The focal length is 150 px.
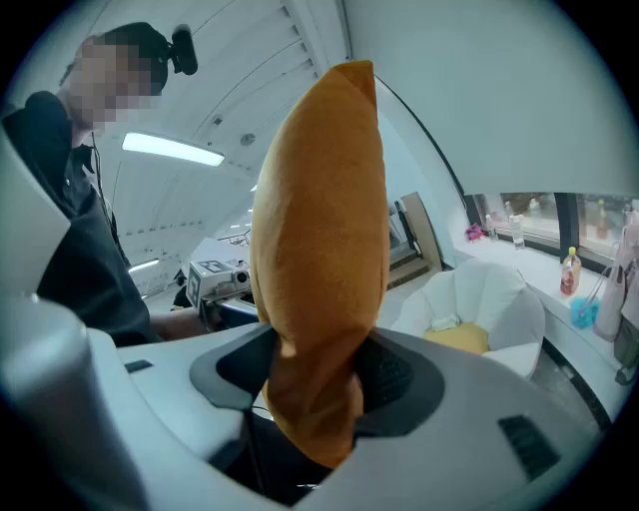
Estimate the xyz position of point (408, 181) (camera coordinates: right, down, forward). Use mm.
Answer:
(1047, -823, 1492)

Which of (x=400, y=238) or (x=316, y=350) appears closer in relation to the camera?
(x=316, y=350)

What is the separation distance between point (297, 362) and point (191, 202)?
11.711ft

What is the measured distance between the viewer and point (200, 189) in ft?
7.453

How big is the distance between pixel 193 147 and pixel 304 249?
6.637 feet

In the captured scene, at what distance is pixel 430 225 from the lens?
1.502 meters

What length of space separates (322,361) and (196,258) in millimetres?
5716

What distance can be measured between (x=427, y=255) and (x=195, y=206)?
14.269 feet

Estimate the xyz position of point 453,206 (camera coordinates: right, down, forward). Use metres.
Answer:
(1.249, -0.428, 1.079)

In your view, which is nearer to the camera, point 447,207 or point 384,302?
point 447,207

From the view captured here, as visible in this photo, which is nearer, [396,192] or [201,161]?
[201,161]

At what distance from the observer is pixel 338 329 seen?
0.219 feet

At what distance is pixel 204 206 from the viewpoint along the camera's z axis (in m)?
2.804

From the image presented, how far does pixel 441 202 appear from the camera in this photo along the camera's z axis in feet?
3.628

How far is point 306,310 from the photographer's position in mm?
66

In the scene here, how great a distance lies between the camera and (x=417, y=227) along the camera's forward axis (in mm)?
1886

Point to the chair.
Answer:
[480, 298]

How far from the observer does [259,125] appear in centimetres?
173.4
